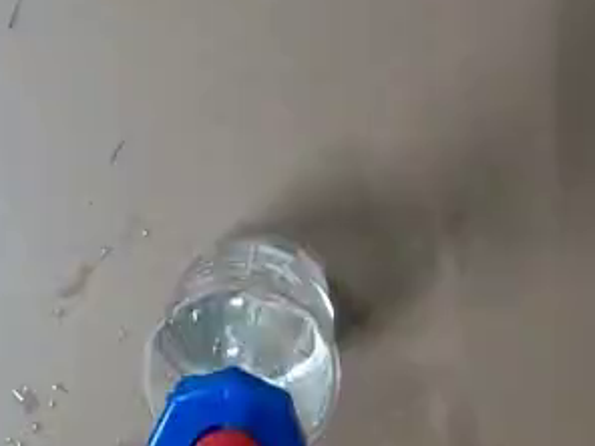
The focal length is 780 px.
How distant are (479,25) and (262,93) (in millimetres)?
74

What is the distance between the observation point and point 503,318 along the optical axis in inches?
11.05

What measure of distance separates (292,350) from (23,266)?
0.118 metres

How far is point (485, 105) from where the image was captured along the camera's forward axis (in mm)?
264

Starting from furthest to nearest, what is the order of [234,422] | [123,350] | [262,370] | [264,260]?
[123,350], [264,260], [262,370], [234,422]

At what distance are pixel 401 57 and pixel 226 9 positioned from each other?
60 mm

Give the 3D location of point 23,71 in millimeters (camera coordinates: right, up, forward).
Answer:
(-92, 51, 258)

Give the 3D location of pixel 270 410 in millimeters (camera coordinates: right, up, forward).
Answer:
(-6, -42, 173)

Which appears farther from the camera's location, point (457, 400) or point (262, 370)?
point (457, 400)

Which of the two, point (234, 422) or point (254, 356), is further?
point (254, 356)

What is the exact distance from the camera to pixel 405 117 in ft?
0.866

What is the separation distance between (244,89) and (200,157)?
0.091ft

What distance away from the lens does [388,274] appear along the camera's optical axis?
276 millimetres

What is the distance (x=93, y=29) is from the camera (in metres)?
0.255

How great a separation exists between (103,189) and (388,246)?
0.331 ft

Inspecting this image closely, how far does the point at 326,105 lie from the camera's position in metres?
0.262

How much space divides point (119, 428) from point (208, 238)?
0.082m

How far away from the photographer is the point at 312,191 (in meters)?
0.269

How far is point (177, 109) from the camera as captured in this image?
262 mm

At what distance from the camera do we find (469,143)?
26.6 centimetres

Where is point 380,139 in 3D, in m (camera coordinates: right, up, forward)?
(0.028, 0.028, 0.265)

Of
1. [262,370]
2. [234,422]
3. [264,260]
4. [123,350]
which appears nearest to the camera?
[234,422]

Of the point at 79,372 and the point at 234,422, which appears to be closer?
the point at 234,422
